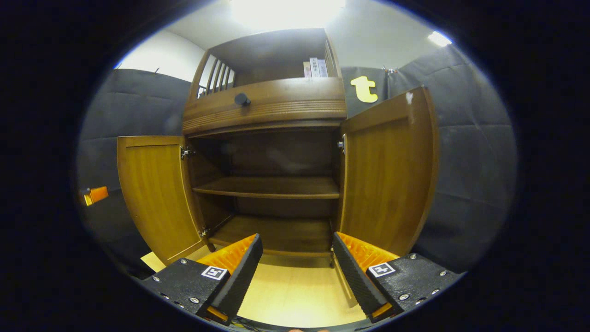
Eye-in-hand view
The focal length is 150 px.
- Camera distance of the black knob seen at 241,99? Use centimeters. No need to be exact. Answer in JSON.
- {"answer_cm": 33}
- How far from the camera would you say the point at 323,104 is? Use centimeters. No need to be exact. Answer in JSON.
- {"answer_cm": 35}
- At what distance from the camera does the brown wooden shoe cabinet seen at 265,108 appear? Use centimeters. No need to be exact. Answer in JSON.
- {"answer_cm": 37}
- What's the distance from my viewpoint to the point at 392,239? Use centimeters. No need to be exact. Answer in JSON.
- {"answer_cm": 15}
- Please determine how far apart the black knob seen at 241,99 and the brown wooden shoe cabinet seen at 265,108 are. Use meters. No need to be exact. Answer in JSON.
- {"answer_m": 0.07}
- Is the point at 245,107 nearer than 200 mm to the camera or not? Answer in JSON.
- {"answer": false}
